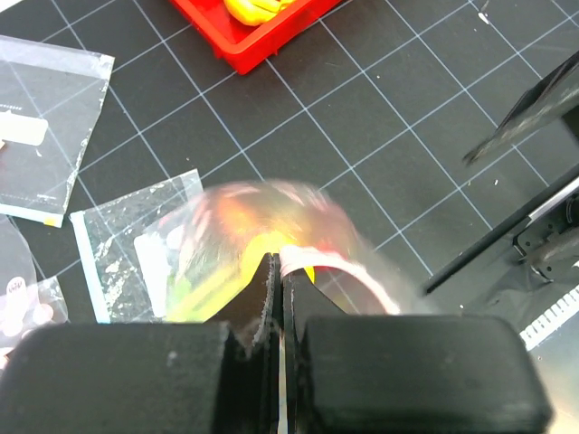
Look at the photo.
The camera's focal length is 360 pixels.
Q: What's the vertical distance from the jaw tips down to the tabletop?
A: 12.5 inches
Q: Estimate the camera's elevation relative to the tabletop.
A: 18.4 inches
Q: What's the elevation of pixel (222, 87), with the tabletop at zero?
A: 0.0 inches
